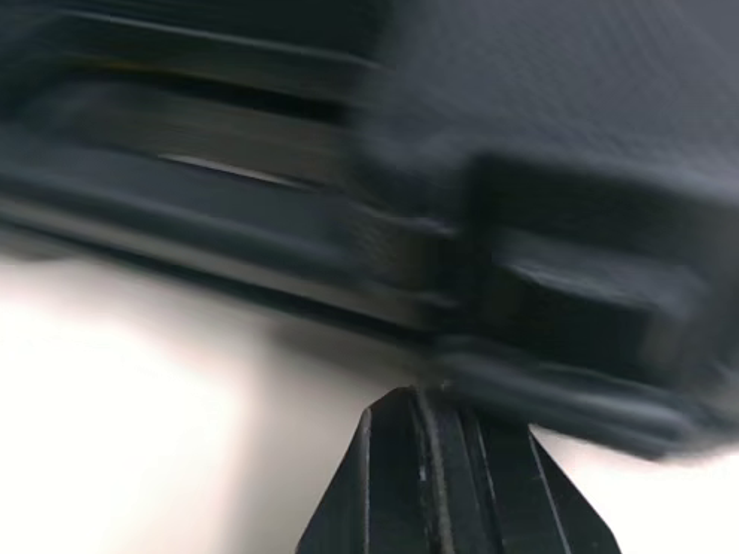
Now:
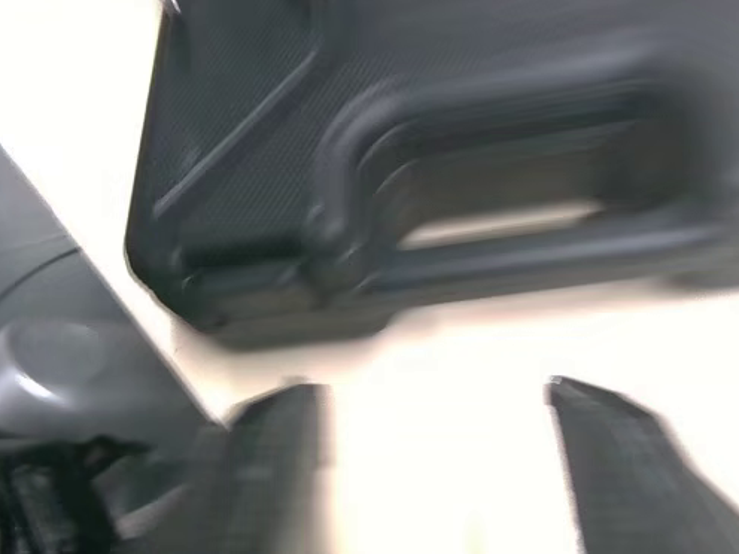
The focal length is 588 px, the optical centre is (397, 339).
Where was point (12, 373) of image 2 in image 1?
out of view
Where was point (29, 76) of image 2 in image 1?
out of view
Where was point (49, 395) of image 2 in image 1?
out of view
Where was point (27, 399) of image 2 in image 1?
out of view
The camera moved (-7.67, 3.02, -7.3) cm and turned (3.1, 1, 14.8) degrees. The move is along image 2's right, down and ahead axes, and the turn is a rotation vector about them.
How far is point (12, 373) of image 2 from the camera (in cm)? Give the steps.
Same point in image 1: out of view, so can't triangulate
Depth by eye ≈ 37.4 cm
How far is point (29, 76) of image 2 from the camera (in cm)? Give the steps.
Same point in image 1: out of view, so can't triangulate
Depth by eye ≈ 31.8 cm
